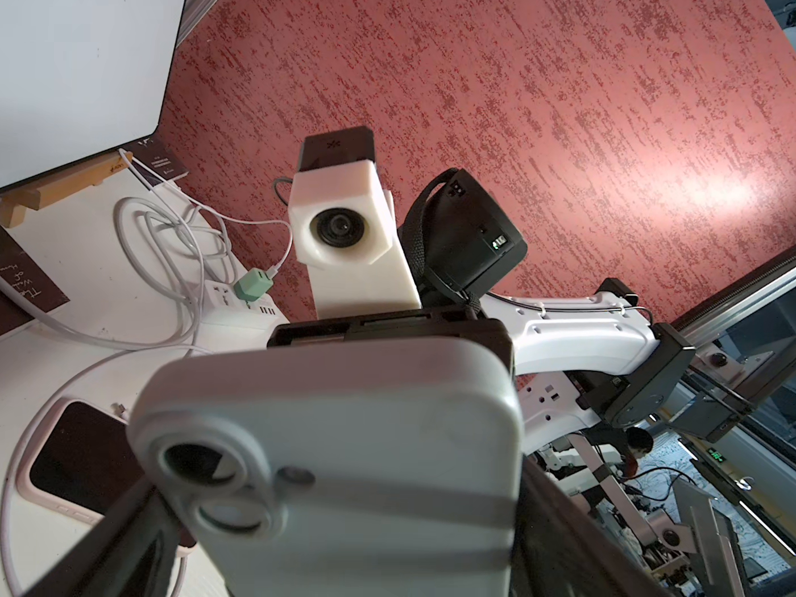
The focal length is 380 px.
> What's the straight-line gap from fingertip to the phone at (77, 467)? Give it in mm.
roughly 298 mm
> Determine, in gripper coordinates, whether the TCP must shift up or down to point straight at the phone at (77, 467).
down
